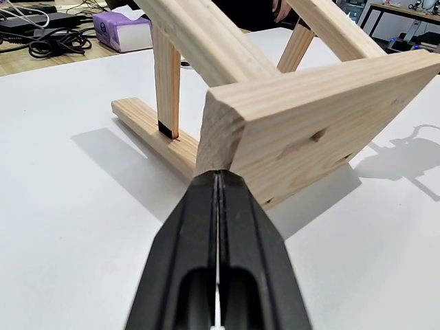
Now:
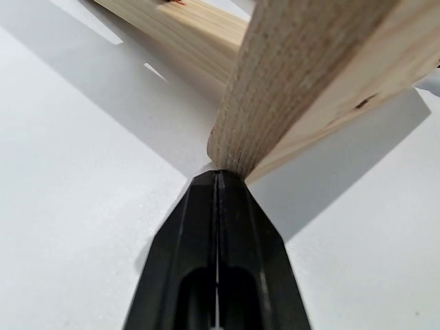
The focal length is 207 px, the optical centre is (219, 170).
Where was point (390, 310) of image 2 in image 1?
out of view
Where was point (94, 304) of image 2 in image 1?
out of view
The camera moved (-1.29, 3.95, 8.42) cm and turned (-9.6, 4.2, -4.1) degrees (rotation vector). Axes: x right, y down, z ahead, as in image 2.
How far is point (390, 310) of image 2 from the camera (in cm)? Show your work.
In image 1: out of view, so can't triangulate
Depth by eye ≈ 8.3 cm
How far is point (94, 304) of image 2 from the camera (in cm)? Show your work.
In image 1: out of view, so can't triangulate
Depth by eye ≈ 6.7 cm
